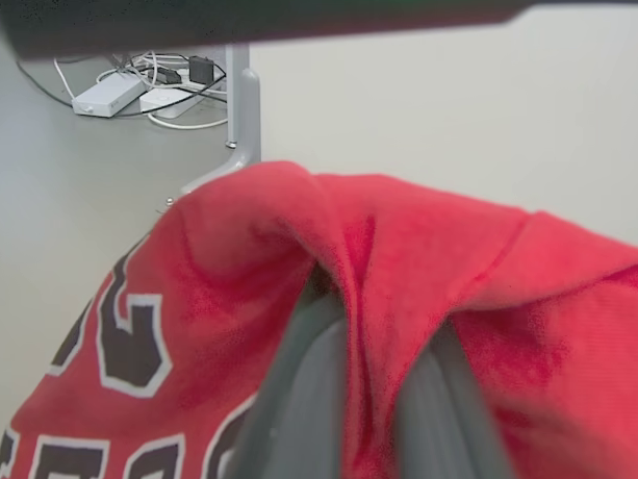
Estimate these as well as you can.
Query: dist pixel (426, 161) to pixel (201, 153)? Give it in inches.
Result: 22.2 in
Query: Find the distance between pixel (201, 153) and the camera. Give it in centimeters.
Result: It's 108.2 cm away.
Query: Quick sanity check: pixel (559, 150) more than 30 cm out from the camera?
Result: Yes
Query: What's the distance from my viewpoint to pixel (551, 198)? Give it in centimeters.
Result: I'd say 58.3 cm.
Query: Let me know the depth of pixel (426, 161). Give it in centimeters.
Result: That's 68.0 cm.
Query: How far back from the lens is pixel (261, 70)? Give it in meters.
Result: About 0.813 m.
